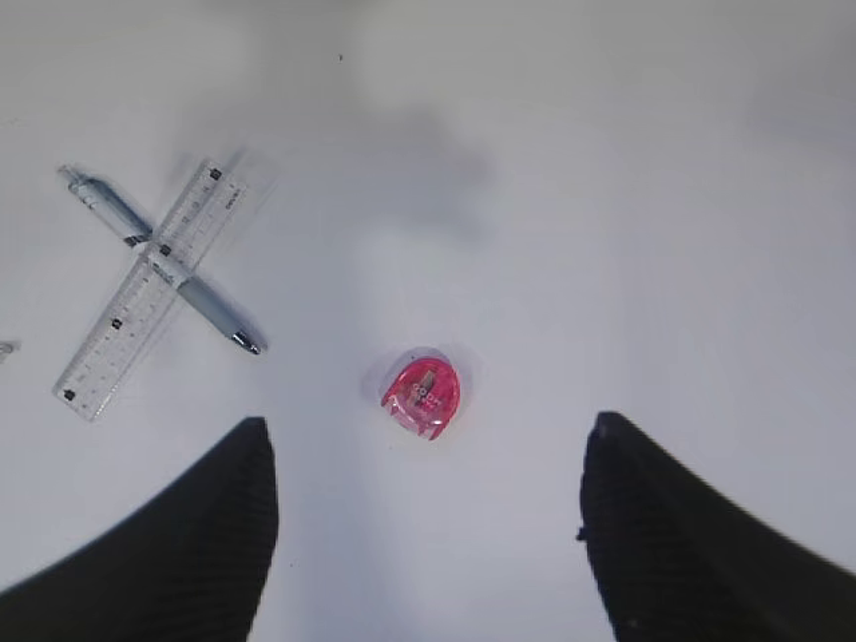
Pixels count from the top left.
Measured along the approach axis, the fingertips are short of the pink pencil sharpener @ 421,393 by 0.197 m.
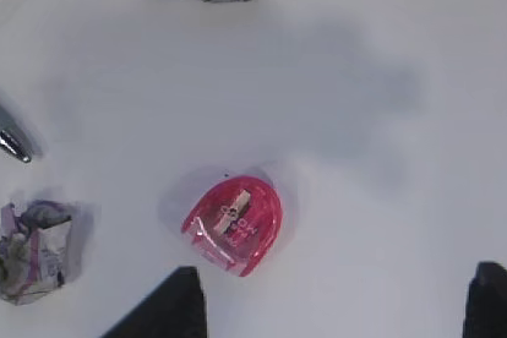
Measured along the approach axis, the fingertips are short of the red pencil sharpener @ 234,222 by 0.124 m.
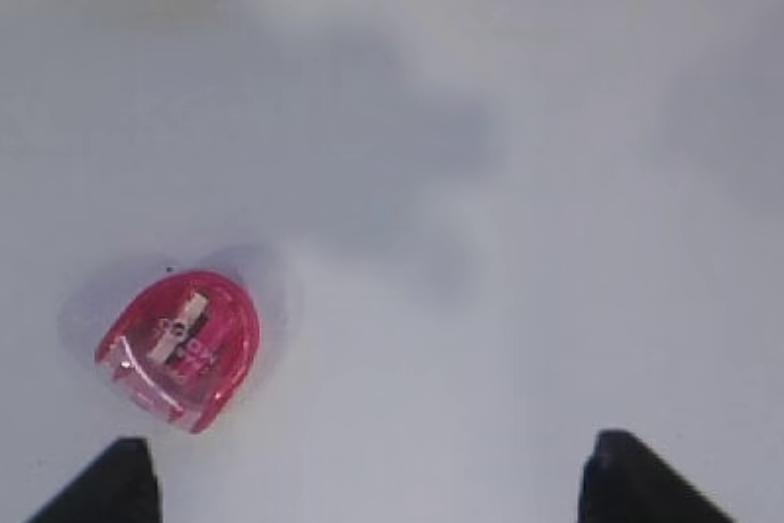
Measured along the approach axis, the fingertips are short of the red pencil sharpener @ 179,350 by 0.124 m.
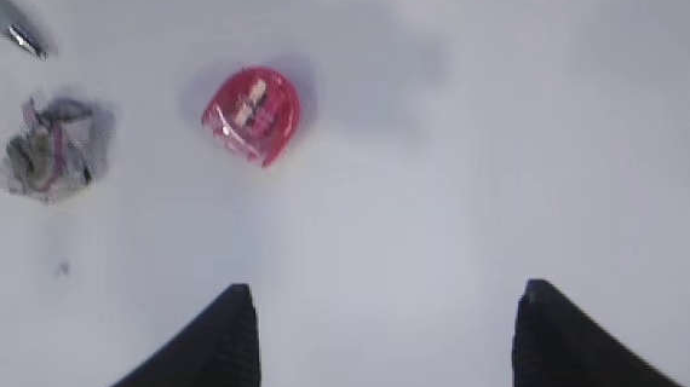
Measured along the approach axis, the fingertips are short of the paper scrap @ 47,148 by 0.138 m.
